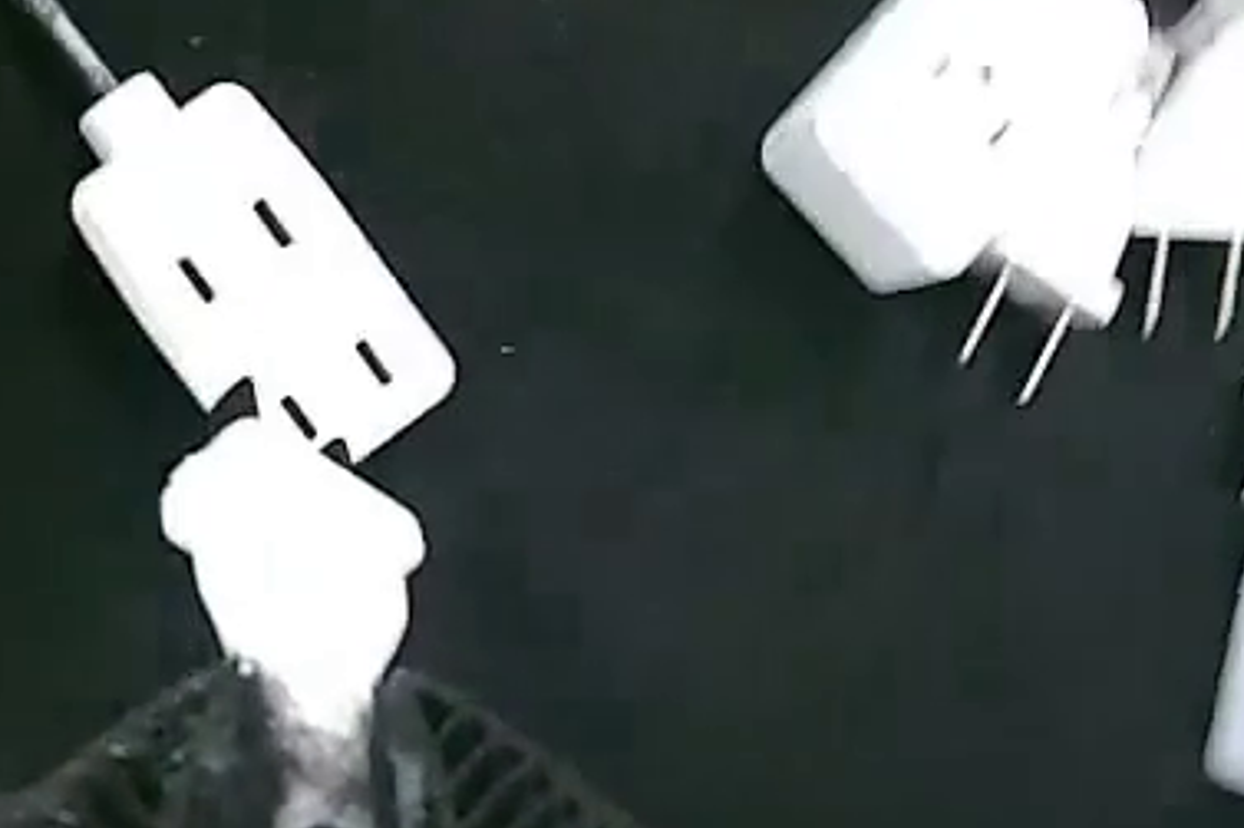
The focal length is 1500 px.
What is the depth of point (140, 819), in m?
0.110
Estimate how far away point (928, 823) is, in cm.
23.5
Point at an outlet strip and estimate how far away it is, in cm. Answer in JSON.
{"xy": [265, 275], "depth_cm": 19.1}
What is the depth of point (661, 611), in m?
0.224
